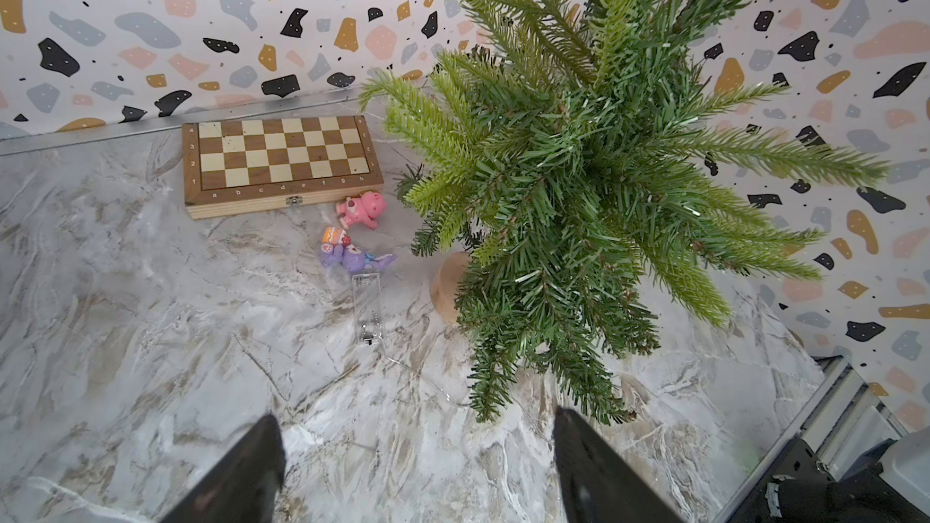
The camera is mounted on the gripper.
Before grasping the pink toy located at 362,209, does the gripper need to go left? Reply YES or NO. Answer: YES
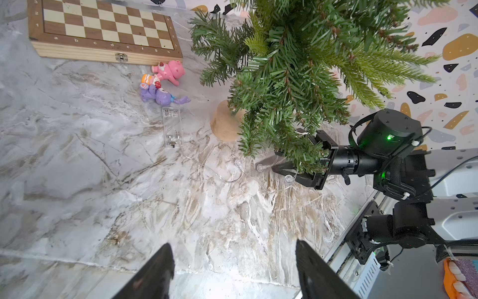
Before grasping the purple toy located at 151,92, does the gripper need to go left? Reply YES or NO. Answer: YES
